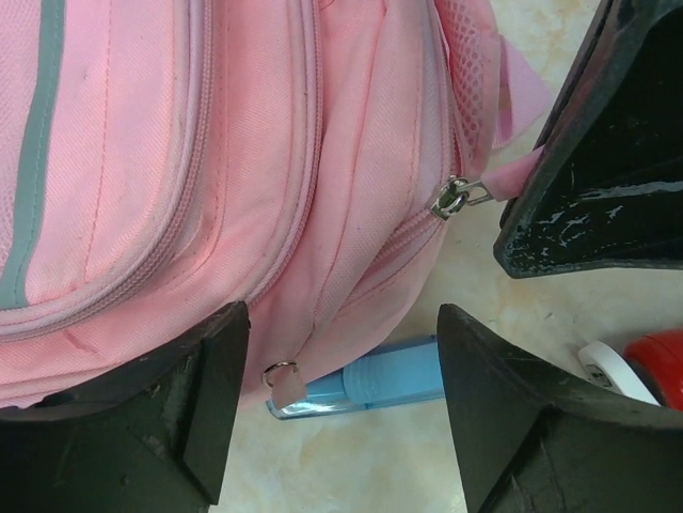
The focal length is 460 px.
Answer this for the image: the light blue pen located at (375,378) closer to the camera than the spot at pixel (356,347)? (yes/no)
no
